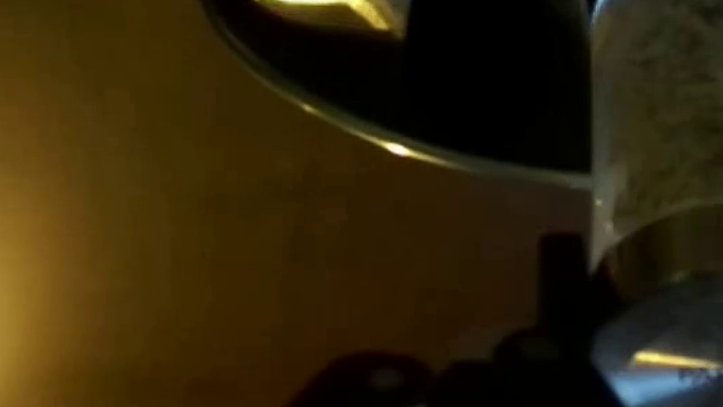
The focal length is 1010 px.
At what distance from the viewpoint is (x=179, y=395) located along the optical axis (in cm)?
71.9

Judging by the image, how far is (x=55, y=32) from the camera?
54.1 centimetres

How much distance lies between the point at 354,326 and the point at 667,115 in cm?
53.2

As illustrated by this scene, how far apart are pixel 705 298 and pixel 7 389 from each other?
64.6 cm

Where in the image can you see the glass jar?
(712, 86)

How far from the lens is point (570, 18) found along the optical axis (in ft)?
0.786

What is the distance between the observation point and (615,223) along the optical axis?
151mm

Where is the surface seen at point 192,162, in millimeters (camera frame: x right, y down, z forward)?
(-92, -23, 592)

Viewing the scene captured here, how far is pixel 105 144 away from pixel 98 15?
0.264 feet

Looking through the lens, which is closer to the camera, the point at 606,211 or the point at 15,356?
the point at 606,211

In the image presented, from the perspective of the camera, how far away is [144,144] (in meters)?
0.584

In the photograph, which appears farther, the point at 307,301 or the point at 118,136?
the point at 307,301

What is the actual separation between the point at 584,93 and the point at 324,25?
65mm

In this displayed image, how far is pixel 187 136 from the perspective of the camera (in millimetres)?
579

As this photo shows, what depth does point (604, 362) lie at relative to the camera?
14.1 centimetres

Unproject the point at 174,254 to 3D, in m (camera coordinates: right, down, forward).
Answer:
(-0.109, 0.030, 0.635)

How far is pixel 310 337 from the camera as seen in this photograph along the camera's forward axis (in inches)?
26.98

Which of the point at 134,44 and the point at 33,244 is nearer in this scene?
the point at 134,44
